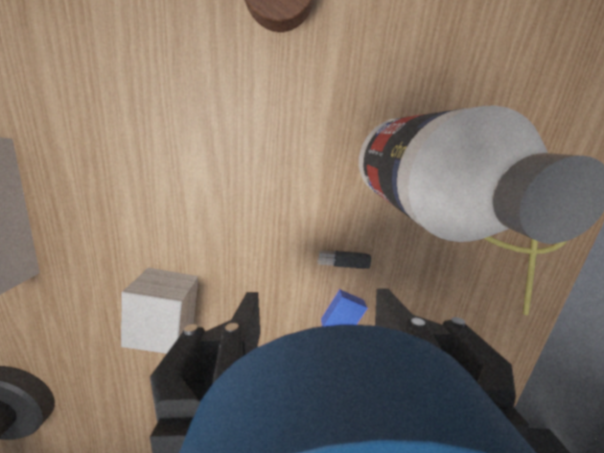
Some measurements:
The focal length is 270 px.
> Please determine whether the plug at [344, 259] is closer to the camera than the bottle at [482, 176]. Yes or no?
no
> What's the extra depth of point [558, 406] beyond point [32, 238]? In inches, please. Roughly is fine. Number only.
54
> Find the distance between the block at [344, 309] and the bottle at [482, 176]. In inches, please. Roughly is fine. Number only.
8
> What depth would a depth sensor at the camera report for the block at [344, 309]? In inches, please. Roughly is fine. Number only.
10
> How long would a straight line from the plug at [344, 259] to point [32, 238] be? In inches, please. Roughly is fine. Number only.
11
